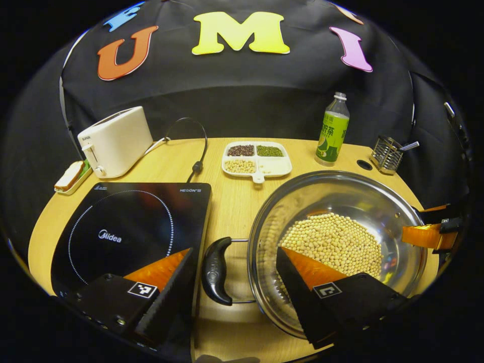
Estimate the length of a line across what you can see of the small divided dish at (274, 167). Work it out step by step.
Physical size ≈ 15.5 cm
Edges: (221, 162), (291, 162)
Size in pixels = 291 − 221 = 70 px
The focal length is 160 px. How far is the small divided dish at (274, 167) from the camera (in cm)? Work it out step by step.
Depth = focal length × physical size ÷ size in pixels = 160 × 15.5 ÷ 70 = 35.4 cm
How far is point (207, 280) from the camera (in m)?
0.11
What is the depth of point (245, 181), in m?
0.32
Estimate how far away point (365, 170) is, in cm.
32.5
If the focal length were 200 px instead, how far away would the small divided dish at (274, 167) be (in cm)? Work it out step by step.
Depth = focal length × physical size ÷ size in pixels = 200 × 15.5 ÷ 70 = 44.3 cm
